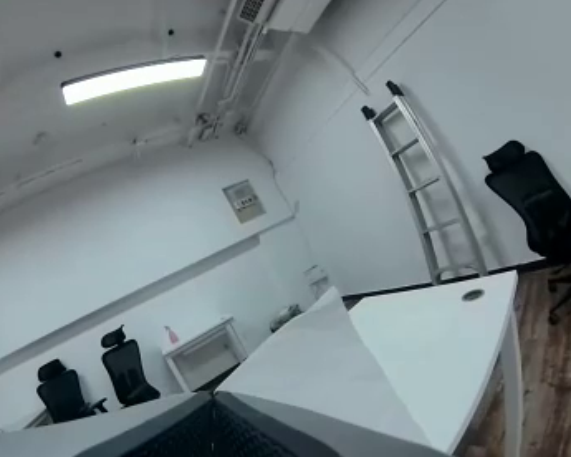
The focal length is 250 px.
Operator: Estimate how far pixel (351, 134) lies from pixel (182, 146) in the physical scene.
Robot: 2.0 m
Operator: Q: distance between pixel (215, 67) and pixel (240, 184)?
Robot: 1.4 m
Operator: Could you tell me how far apart pixel (363, 260) and pixel (38, 338) really are?
Robot: 3.6 m
Operator: Verify: pixel (215, 67) has smaller depth from the camera than pixel (363, 260). (Y/N)
Robot: Y
Operator: What is the depth value of pixel (351, 134)?
Robot: 2.5 m
Operator: how far away is pixel (182, 146) from the camera in this shot
Robot: 3.0 m
Operator: What's the camera's distance to pixel (38, 338)?
Robot: 1.5 m
